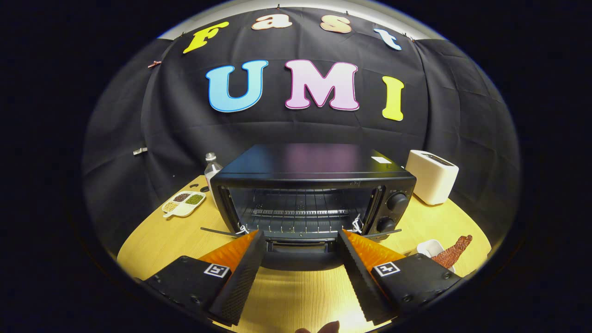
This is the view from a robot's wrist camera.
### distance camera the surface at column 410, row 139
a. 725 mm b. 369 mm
a

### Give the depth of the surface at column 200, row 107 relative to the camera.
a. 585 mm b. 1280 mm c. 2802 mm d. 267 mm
a

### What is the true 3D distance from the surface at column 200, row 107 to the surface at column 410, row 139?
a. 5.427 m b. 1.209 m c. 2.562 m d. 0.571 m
b

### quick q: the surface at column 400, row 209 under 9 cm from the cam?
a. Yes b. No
b

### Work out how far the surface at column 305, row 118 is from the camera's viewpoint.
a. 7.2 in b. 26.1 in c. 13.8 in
b

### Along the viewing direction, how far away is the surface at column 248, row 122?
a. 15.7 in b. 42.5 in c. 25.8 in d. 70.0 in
c

